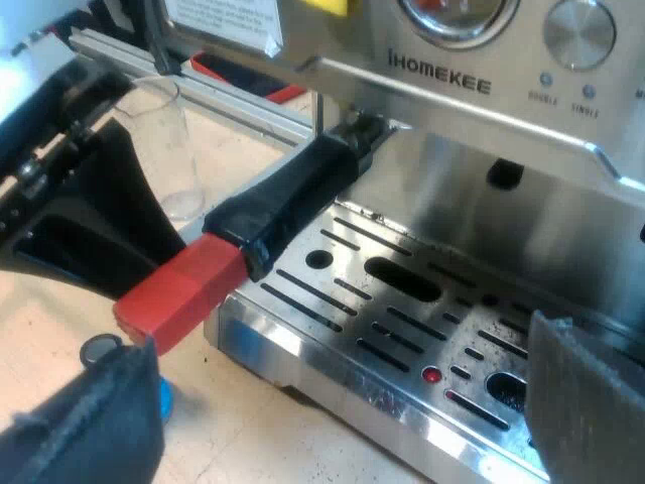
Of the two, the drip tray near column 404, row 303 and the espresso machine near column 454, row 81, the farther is the drip tray.
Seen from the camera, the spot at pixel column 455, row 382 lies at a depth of 339 millimetres.
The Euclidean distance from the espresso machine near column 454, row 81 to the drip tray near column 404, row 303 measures 191 millimetres.
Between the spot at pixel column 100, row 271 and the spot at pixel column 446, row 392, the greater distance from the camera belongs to the spot at pixel column 446, row 392.
